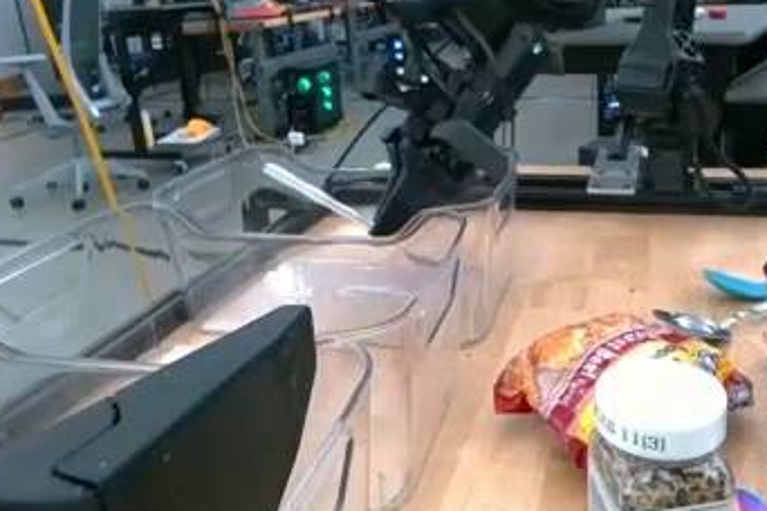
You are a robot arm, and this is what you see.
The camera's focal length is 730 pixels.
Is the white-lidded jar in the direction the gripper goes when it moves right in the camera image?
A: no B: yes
B
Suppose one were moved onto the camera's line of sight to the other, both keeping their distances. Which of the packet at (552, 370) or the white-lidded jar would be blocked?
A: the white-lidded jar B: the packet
B
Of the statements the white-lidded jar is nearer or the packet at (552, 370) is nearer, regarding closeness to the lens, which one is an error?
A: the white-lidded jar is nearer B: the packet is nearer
B
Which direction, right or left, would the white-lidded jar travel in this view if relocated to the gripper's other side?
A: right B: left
B
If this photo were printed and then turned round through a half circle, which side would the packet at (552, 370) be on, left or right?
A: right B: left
B
